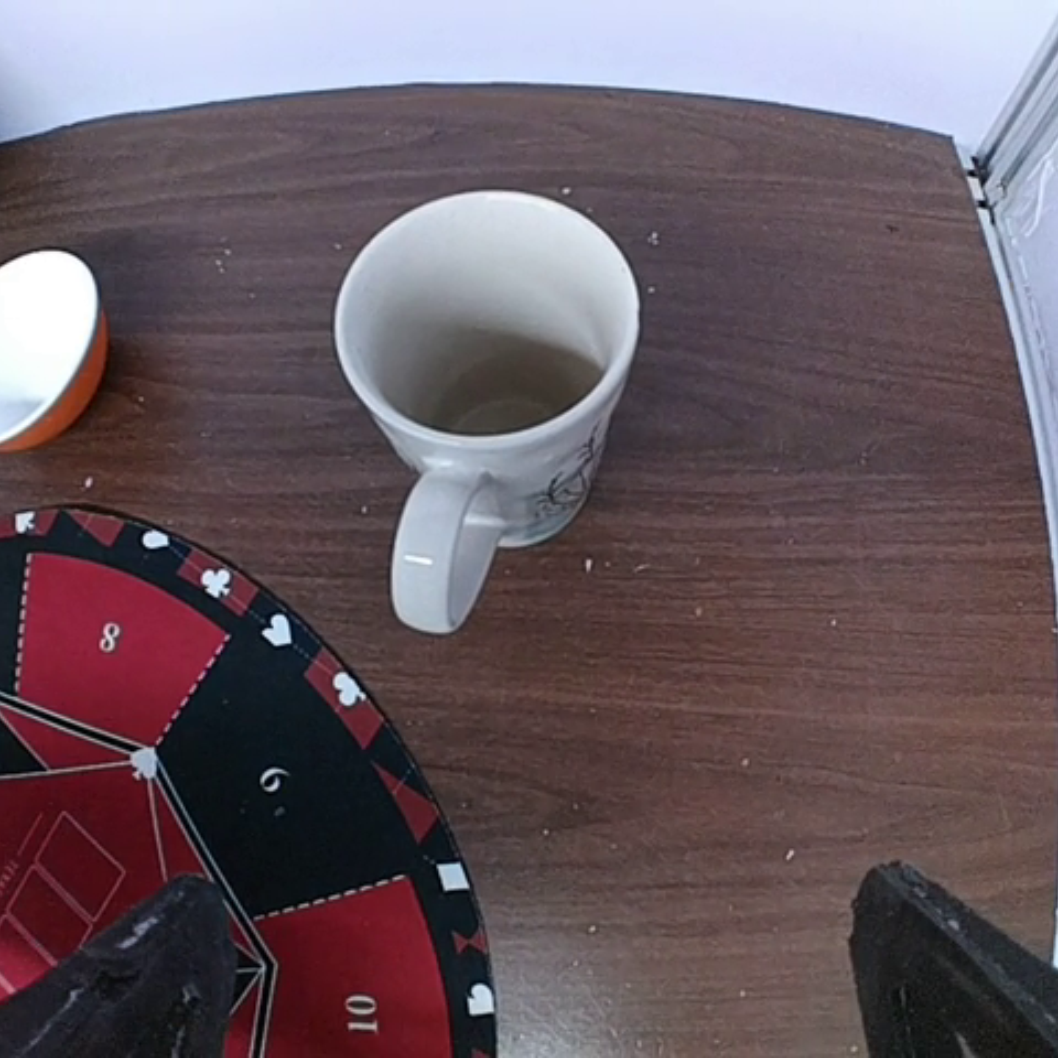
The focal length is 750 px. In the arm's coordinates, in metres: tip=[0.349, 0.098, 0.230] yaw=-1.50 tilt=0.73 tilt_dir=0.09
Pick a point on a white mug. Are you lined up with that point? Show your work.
White mug: pixel (488, 307)
Spot straight below the gripper: (549, 815)
Error right in the picture ≈ -0.020 m
Error up in the picture ≈ 0.189 m
Picture right, in the arm's axes = (cos(yaw), sin(yaw)) = (cos(-1.50), sin(-1.50)) = (0.071, -0.997)
Picture up, in the arm's axes = (-sin(yaw), cos(yaw)) = (0.997, 0.071)
Move = error right × picture right + error up × picture up = -0.020 × (0.071, -0.997) + 0.189 × (0.997, 0.071) = (0.187, 0.033) m
Goal = tip + move = (0.349, 0.098) + (0.187, 0.033) = (0.536, 0.131) m
Distance to move = √(0.187² + 0.033²) = 0.190 m
Lined up (within 0.02 m)? 0.190 ≥ 0.02, so no
